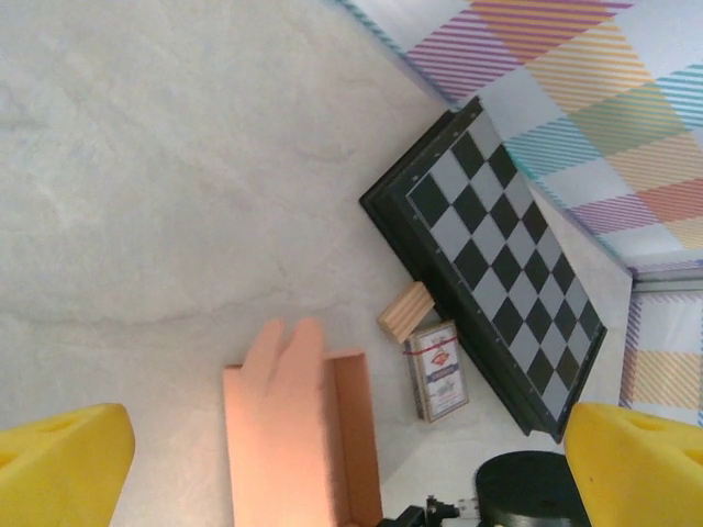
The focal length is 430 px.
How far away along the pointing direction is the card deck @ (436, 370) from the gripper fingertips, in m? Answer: Around 0.262 metres forward.
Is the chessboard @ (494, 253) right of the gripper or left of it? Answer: The chessboard @ (494, 253)? right.
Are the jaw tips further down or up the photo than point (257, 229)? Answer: The jaw tips are further down in the photo.
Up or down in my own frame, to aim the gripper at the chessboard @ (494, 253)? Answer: To aim directly at the chessboard @ (494, 253), the end effector must shift, in its own frame, down.
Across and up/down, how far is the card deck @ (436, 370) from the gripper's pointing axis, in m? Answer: The in-plane displacement from the gripper axis to the card deck @ (436, 370) amounts to 0.088 metres right and 0.202 metres down.
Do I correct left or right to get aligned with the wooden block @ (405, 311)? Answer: Looks like right.
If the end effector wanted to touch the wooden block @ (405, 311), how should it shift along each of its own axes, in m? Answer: In the gripper's frame, the offset from the fingertips to the wooden block @ (405, 311) is 0.057 metres right, 0.146 metres down and 0.279 metres forward.
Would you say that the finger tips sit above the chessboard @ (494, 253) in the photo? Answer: No.
